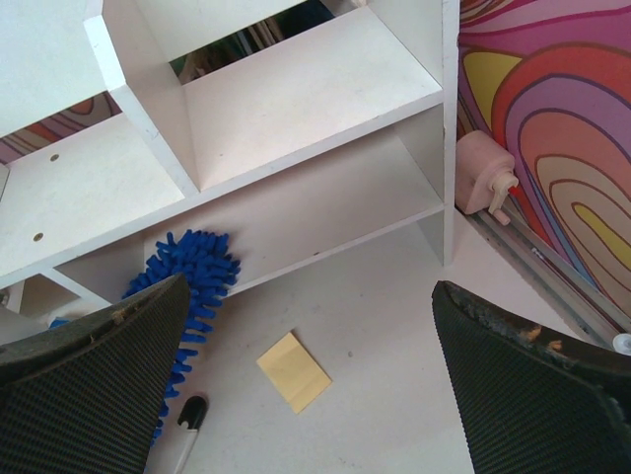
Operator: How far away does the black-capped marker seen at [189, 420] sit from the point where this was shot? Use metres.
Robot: About 0.427 m
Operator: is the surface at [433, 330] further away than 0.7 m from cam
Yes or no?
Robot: No
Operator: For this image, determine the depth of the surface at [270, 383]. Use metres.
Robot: About 0.442 m
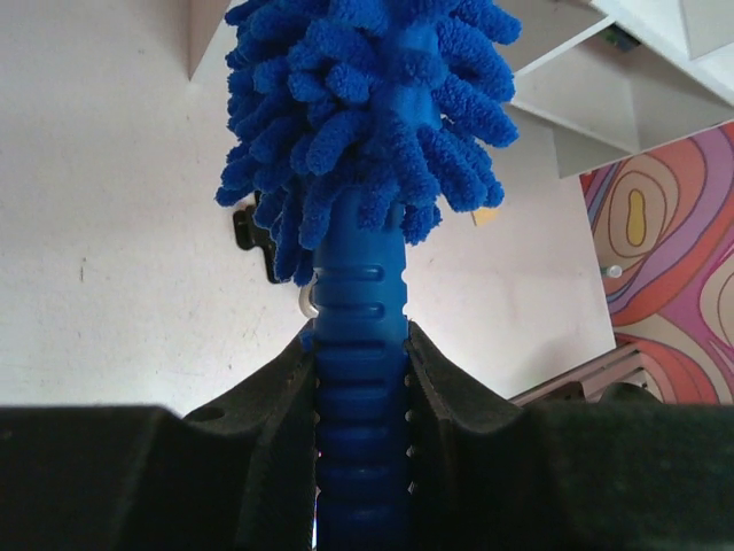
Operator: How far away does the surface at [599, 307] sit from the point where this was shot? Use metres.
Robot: About 0.728 m
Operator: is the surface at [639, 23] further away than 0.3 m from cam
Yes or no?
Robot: Yes
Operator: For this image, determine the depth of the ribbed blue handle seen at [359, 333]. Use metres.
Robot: About 0.109 m
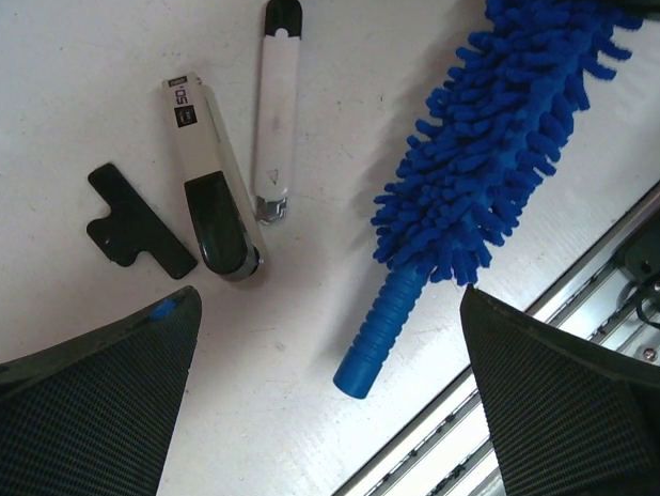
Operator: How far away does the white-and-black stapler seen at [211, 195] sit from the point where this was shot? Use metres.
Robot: About 0.256 m
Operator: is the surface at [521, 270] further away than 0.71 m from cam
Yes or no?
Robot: No
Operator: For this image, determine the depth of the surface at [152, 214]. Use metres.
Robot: About 0.304 m
